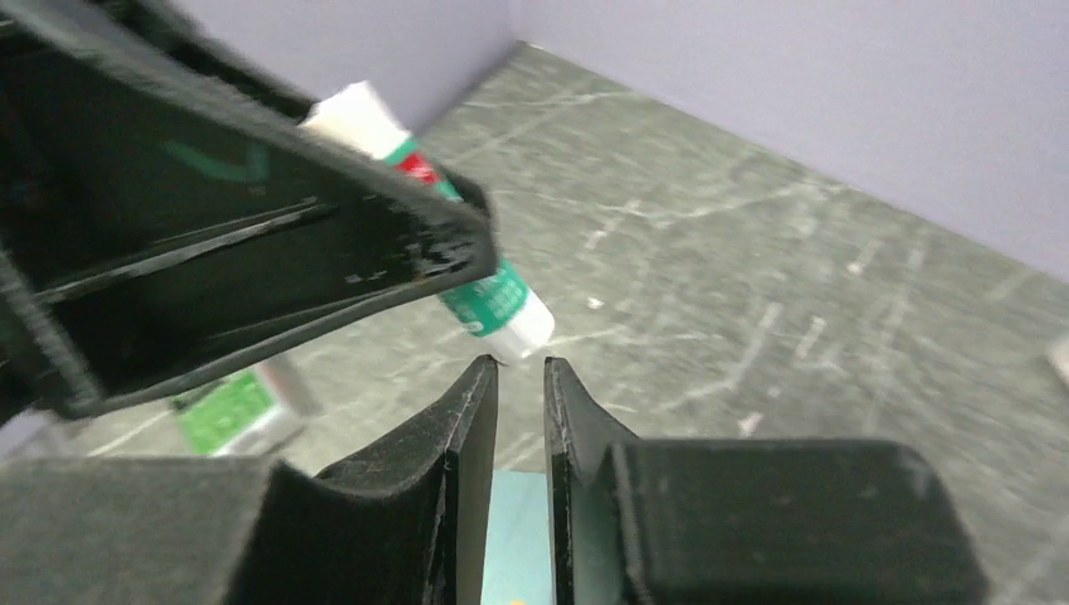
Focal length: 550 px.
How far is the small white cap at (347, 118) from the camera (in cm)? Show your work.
True size ≈ 1.6 cm
Opposite edges: (329, 97), (380, 159)
Size in the image = √((380 − 329)² + (159 − 97)²) = 80 px
Depth = focal length × true size ÷ size in the image = 550 × 1.6 ÷ 80 = 11.0 cm
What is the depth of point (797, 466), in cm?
3.3
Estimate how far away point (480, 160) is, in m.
0.656
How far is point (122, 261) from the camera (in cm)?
10.1
